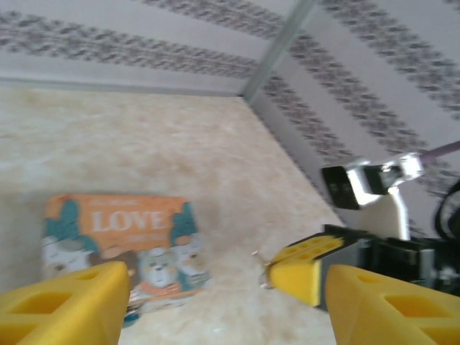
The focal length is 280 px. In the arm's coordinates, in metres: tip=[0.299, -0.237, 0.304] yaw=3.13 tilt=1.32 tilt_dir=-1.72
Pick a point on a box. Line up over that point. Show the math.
Box: at (149, 233)
Going straight down, the gripper lands: below the picture
Gap right in the picture ~ 0.010 m
Gap up in the picture ~ 0.156 m
Picture right, in the arm's axes = (cos(yaw), sin(yaw)) = (cos(3.13), sin(3.13)) = (-1.000, 0.012)
Picture up, in the arm's axes = (-sin(yaw), cos(yaw)) = (-0.012, -1.000)
Move = gap right * picture right + gap up * picture up = 0.010 * (-1.000, 0.012) + 0.156 * (-0.012, -1.000) = (-0.012, -0.156) m
Goal = tip + move = (0.299, -0.237) + (-0.012, -0.156) = (0.287, -0.393) m
Length of the move = sqrt((-0.012)**2 + (-0.156)**2) = 0.156 m
Lined up already (within 0.02 m)? 0.156 >= 0.02, so no
